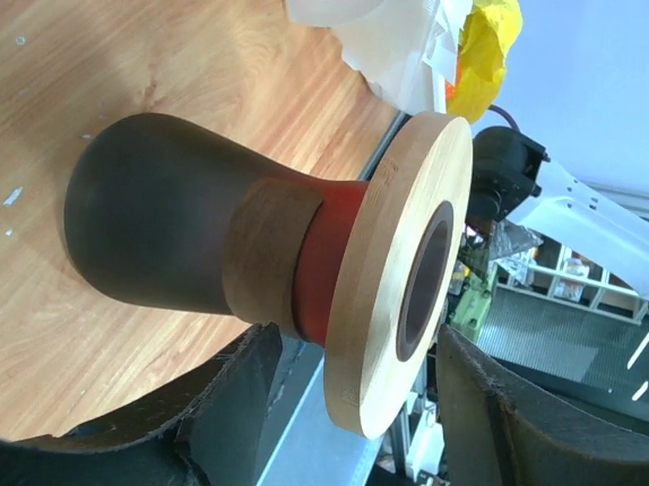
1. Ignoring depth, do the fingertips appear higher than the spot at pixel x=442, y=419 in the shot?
Yes.
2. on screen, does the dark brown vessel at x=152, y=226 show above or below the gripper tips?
In the photo, the dark brown vessel at x=152, y=226 is above the gripper tips.
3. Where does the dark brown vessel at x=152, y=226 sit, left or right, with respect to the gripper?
Pretty sure it's left.
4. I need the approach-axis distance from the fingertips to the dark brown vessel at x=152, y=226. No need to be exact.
The dark brown vessel at x=152, y=226: 5 centimetres.
